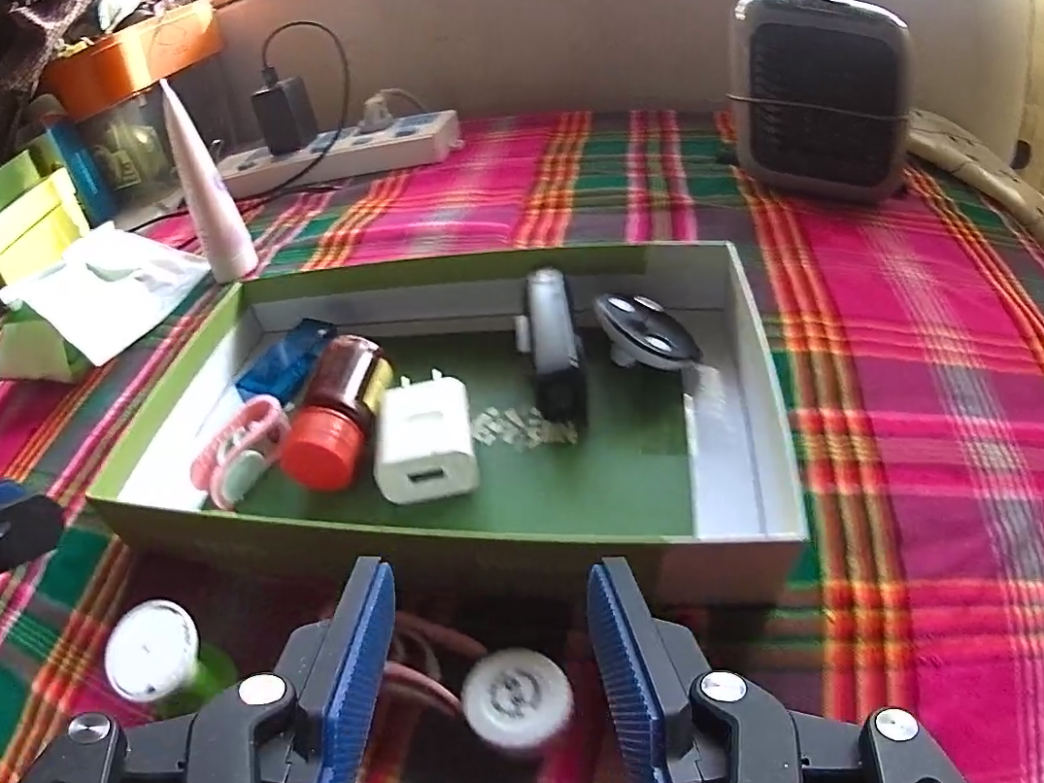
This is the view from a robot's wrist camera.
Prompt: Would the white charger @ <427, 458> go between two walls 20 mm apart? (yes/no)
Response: No.

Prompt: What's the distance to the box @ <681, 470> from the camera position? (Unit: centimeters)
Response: 19.8 cm.

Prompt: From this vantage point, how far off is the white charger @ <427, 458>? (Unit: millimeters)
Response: 195 mm.

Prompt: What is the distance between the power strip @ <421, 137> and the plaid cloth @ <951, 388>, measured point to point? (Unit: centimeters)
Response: 41.2 cm.

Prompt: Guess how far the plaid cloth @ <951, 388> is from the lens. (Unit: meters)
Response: 0.198 m.

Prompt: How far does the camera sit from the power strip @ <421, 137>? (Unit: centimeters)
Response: 44.4 cm.

